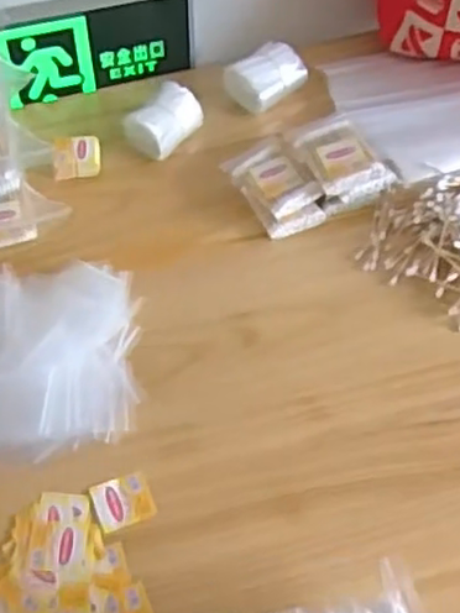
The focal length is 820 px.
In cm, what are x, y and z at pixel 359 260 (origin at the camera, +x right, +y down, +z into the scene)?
(11.6, -4.2, 74.8)

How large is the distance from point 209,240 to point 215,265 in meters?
0.03

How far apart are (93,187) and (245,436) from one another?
1.020ft

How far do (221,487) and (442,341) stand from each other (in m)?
0.22

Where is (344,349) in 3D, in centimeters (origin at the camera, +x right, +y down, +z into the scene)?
(9.5, 3.6, 69.8)

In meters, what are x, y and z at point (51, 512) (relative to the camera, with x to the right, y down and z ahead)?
(-0.134, 0.154, 0.609)

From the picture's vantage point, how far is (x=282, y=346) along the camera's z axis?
70.1cm

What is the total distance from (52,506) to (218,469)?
12.9 centimetres

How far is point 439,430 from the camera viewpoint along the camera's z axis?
647mm

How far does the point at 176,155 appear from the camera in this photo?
84.6cm

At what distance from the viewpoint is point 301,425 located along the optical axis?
0.66 meters

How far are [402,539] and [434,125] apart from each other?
1.406 ft

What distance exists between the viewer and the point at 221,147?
2.855ft

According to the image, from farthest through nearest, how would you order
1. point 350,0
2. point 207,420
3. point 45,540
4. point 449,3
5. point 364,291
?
point 350,0 → point 449,3 → point 364,291 → point 207,420 → point 45,540

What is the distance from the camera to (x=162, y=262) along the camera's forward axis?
743 millimetres

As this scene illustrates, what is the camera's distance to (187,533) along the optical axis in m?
0.61

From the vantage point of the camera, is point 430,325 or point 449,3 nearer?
point 430,325

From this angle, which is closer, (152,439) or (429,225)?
(152,439)

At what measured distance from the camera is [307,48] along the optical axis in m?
0.95

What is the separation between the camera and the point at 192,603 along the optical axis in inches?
22.76

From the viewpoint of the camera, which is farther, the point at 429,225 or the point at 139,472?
the point at 429,225

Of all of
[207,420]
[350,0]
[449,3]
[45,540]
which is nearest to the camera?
[45,540]

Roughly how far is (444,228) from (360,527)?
280 mm
